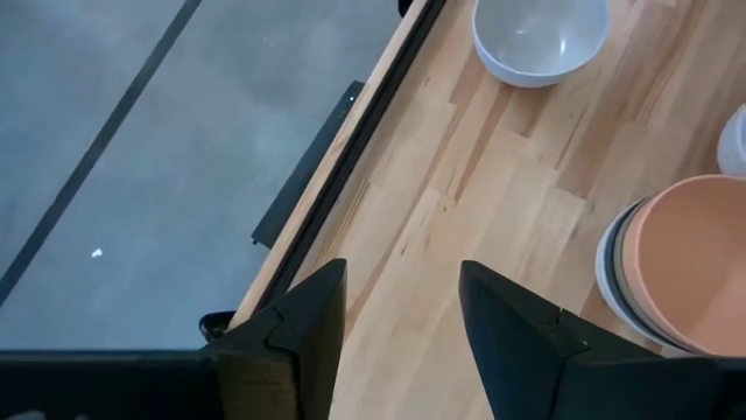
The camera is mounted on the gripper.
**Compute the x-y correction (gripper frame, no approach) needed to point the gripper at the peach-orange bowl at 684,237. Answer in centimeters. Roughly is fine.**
Move 25 centimeters right and 7 centimeters down.

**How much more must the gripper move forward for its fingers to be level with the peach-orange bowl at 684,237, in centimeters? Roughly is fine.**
Close to 20 centimeters.

